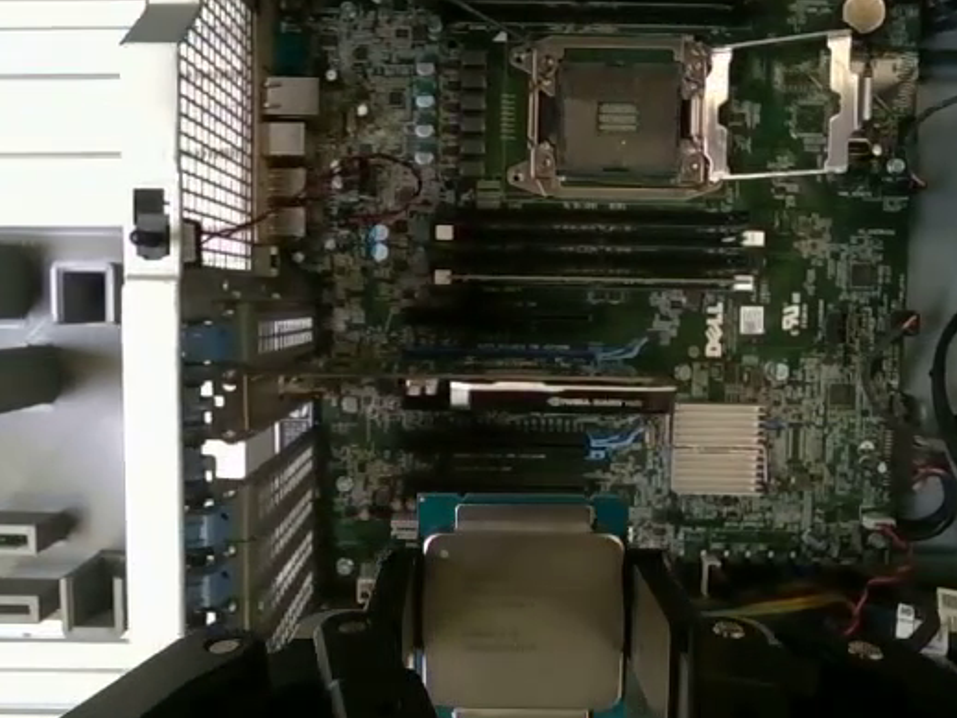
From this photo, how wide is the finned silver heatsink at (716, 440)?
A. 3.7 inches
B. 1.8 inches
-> B
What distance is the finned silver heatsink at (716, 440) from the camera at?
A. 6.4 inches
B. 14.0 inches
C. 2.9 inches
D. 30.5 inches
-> B
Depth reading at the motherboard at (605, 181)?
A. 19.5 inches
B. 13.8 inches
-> B
